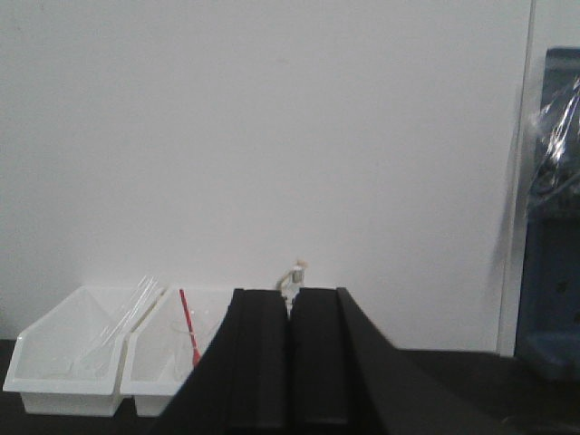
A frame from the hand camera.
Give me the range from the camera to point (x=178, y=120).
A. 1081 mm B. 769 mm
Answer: B. 769 mm
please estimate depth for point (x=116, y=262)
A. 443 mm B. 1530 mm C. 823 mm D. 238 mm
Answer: C. 823 mm
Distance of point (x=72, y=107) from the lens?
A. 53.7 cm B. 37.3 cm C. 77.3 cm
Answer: C. 77.3 cm
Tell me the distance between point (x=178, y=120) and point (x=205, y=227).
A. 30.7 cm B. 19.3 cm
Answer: B. 19.3 cm
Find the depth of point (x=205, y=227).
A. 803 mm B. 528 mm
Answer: A. 803 mm
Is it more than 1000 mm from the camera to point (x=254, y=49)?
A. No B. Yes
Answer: A. No
